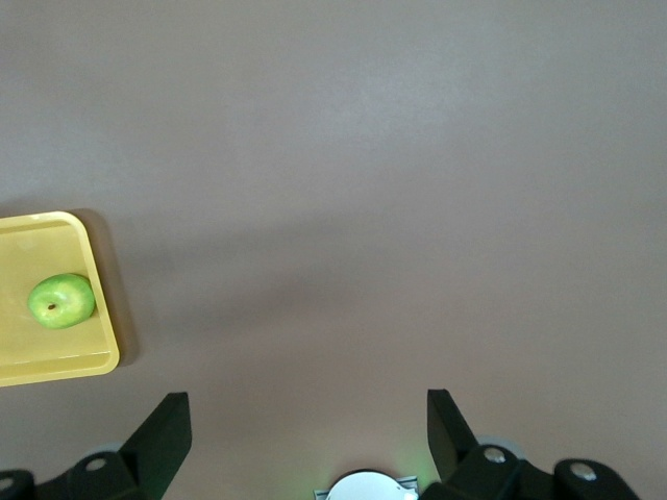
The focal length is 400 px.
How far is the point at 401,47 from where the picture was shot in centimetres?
55.0

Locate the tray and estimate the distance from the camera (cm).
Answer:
[43, 233], 61.3 cm

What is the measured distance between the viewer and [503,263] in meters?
0.620

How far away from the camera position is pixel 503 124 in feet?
1.876

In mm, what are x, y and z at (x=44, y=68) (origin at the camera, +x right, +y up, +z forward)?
(-413, 260, 565)

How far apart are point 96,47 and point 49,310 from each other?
380 millimetres

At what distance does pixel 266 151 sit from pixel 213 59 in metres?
0.143

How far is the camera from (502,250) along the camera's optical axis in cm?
61.5

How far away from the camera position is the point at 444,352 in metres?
0.657

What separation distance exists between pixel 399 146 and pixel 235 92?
0.246 m

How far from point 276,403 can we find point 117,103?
1.740 feet

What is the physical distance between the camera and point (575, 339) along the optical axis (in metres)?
0.647

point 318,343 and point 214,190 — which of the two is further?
point 318,343

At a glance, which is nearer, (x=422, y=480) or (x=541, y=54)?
(x=541, y=54)

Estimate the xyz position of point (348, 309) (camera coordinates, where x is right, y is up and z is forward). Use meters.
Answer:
(0.020, -0.093, 0.643)

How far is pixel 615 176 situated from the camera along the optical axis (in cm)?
58.6

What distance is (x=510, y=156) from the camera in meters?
0.582

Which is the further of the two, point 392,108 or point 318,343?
point 318,343
